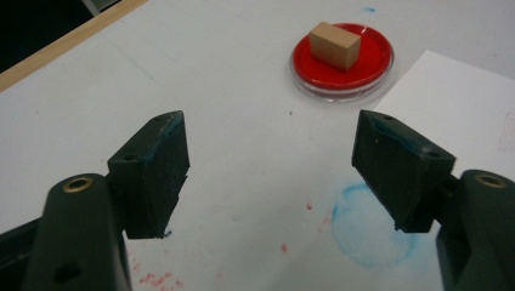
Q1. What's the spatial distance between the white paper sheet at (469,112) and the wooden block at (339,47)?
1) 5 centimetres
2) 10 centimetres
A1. 2)

